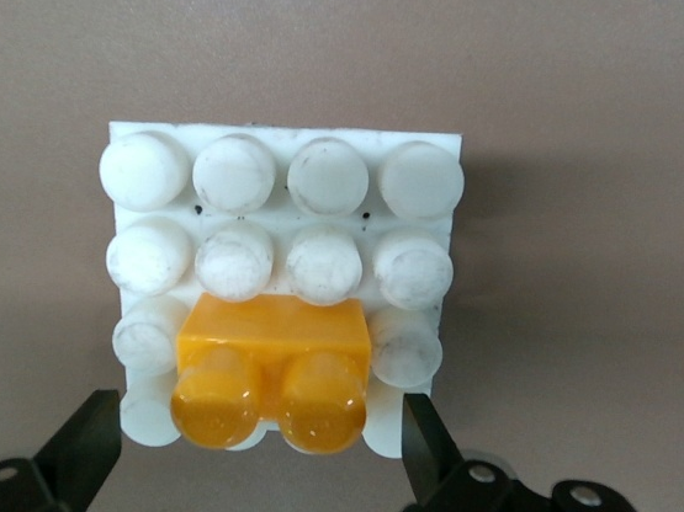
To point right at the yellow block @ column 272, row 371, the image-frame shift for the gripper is up.
